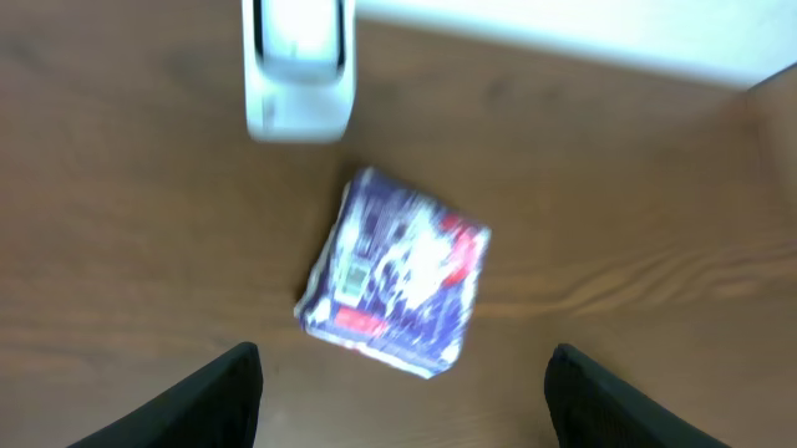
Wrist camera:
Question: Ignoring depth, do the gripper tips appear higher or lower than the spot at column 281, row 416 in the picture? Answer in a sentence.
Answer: The gripper tips are higher in the picture.

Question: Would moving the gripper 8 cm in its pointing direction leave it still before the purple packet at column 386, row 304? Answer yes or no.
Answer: Yes

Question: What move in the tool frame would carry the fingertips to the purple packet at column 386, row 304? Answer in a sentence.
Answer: Measured from the fingertips in the gripper's frame, the purple packet at column 386, row 304 lies 1.1 cm left, 11.2 cm down and 17.2 cm forward.

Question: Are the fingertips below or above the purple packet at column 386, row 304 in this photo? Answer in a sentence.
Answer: The fingertips appear below the purple packet at column 386, row 304 in the photo.

